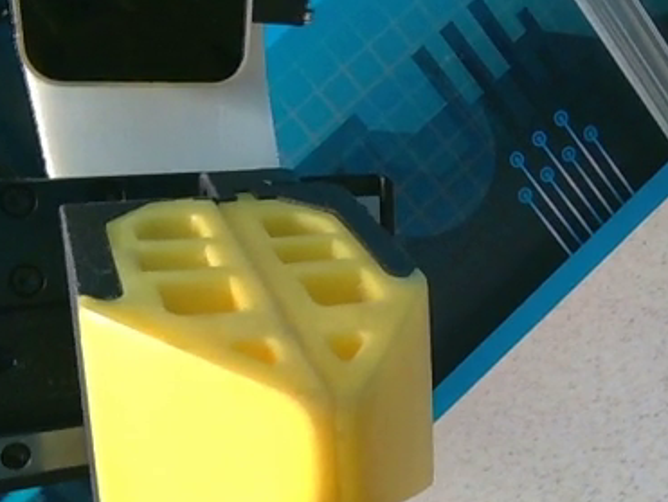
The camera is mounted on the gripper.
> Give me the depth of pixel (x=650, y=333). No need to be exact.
The camera sees pixel (x=650, y=333) at a depth of 62 centimetres.
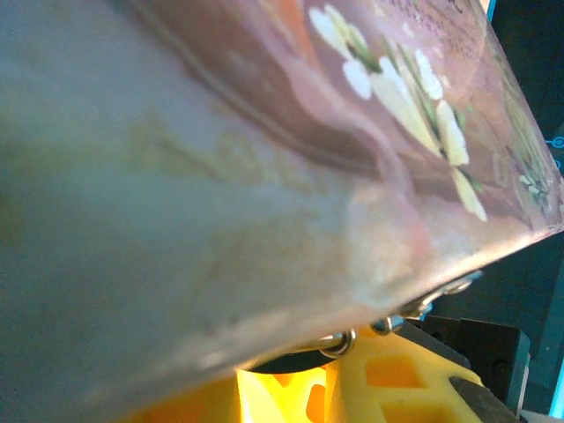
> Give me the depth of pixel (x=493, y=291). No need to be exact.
The camera sees pixel (x=493, y=291) at a depth of 59 centimetres.
